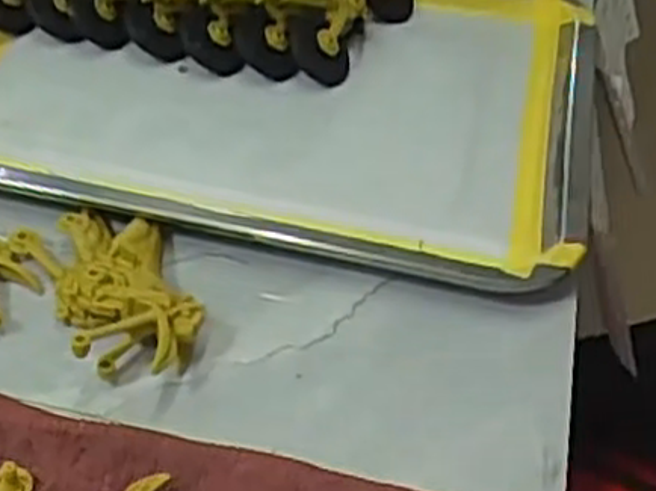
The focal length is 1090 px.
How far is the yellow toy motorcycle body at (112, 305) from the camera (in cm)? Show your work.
Opposite edges: (81, 210), (162, 373)
True size ≈ 7.4 cm
Size in the image = √((162 - 81)² + (373 - 210)²) = 182 px
Depth = focal length · true size / size in the image = 1090 · 7.4 / 182 = 44.3 cm
